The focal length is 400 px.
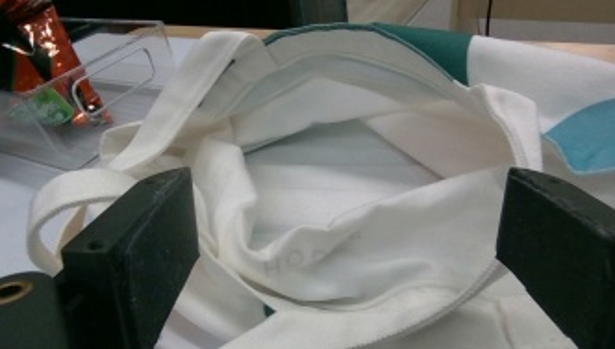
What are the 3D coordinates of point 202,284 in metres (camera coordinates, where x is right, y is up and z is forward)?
(-0.055, -0.058, 0.213)

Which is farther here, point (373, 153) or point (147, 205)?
point (373, 153)

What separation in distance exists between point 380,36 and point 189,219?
18.9cm

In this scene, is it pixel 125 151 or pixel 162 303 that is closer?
pixel 162 303

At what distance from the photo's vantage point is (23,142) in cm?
37.8

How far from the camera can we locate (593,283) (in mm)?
70

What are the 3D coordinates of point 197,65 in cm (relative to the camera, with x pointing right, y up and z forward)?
(-7.0, 6.9, 26.0)

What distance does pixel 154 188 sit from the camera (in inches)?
3.55

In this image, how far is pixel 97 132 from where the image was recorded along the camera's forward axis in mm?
381

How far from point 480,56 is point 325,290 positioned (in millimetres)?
165

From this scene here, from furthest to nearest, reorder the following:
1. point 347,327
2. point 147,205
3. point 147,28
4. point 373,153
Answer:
point 147,28, point 373,153, point 347,327, point 147,205

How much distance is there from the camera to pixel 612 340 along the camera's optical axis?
68mm

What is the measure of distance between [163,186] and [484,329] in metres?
0.135

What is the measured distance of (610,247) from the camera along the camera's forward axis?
0.217 ft

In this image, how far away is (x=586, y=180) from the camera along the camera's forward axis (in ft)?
0.600

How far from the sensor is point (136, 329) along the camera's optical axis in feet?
0.235

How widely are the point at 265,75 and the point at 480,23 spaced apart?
4.632 ft
